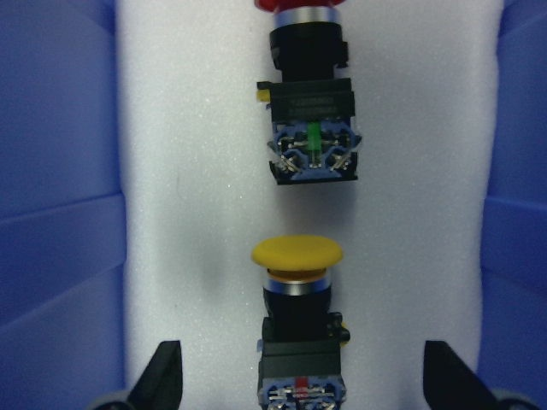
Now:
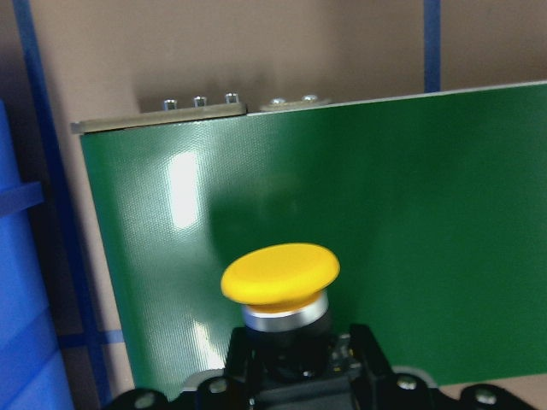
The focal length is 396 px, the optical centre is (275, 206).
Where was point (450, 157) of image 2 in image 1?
out of view
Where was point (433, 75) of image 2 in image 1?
out of view
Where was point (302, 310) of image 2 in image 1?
moved
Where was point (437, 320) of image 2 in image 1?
out of view
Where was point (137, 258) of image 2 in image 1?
out of view
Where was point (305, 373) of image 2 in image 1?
moved
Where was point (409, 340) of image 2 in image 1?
out of view
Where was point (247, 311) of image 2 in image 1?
moved
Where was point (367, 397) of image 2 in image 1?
on the gripper
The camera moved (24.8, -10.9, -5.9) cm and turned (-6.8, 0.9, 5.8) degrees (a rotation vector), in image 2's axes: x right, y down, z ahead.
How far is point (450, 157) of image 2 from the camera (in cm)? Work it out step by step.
In image 1: out of view, so can't triangulate
Estimated depth ≈ 18.7 cm
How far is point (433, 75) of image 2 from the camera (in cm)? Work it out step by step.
In image 1: out of view, so can't triangulate
Estimated depth ≈ 24.2 cm
